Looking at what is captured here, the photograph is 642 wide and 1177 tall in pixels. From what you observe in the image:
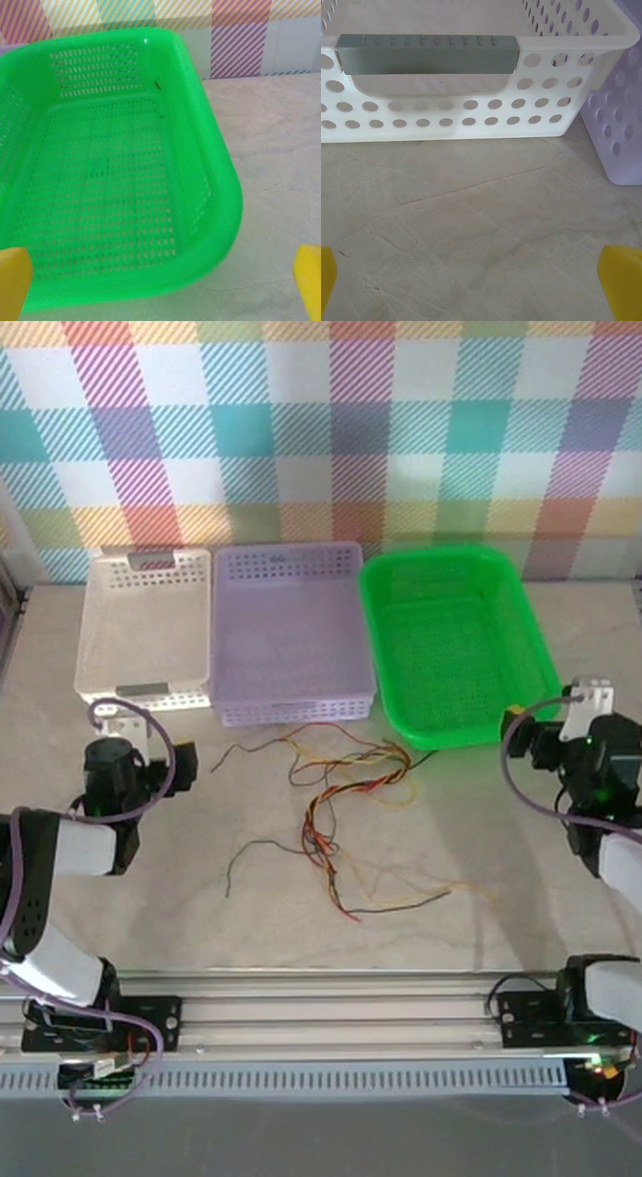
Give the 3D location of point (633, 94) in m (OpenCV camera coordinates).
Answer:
(0.077, -0.034, 0.138)

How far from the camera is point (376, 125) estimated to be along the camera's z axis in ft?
0.54

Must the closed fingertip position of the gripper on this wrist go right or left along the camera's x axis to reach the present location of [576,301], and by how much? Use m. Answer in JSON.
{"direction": "right", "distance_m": 0.053}

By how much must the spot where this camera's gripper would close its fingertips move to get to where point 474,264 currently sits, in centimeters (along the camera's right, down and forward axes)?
(0.2, 2.0, 4.7)

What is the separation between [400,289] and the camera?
128 mm

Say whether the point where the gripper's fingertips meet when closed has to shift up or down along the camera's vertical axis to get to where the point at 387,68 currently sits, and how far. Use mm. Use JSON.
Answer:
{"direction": "up", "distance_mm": 78}

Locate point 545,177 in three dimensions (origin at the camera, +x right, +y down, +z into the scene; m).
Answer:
(0.042, 0.011, 0.178)

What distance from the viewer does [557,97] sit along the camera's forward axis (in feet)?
0.52

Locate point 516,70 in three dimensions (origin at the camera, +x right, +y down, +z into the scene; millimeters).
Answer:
(18, -46, 136)

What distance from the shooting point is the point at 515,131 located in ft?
0.60

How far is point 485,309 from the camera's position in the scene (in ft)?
0.42

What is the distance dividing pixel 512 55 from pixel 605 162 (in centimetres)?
9.9

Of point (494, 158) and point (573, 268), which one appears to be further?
point (494, 158)

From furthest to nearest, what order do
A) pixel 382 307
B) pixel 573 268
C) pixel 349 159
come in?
pixel 349 159
pixel 573 268
pixel 382 307

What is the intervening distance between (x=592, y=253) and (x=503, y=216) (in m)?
0.05

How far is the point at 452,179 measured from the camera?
169mm

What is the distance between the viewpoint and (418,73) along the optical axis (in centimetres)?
12.2

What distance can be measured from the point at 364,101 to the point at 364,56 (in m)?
0.04

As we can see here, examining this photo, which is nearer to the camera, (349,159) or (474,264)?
(474,264)

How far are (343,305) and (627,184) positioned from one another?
0.18 m

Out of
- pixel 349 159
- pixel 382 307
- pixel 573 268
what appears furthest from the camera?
pixel 349 159

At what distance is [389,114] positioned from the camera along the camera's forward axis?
15.6cm

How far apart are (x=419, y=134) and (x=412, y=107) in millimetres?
27

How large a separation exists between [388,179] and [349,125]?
4.2 centimetres

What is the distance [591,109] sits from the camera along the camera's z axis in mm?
188

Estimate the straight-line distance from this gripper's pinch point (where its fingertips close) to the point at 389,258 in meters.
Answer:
0.06

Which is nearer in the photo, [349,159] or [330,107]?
[330,107]
